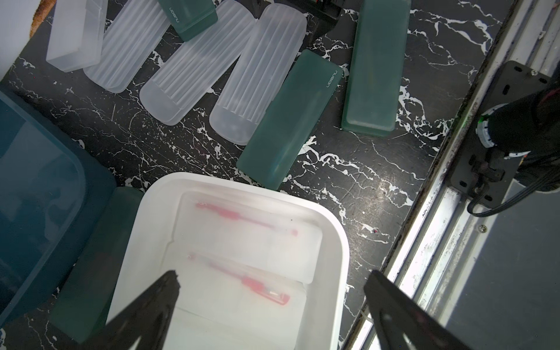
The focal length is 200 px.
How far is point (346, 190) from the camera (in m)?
0.288
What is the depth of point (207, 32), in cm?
32.5
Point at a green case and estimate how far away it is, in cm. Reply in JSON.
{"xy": [296, 107], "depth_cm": 28.2}
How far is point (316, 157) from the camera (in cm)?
29.7
